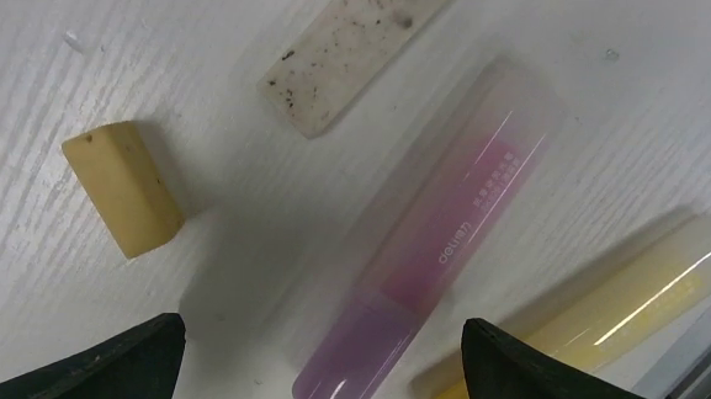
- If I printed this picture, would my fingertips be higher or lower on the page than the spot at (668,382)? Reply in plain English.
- The fingertips are higher in the picture.
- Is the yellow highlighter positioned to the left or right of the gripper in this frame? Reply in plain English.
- I'd say right.
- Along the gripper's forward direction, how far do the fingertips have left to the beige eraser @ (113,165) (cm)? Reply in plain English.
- 1.0 cm from the fingertips.
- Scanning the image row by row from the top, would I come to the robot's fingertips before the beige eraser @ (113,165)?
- No.
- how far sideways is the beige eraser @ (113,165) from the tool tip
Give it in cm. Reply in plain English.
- It comes to 4.8 cm to the left.
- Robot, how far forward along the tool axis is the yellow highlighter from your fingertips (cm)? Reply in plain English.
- 2.0 cm from the fingertips.
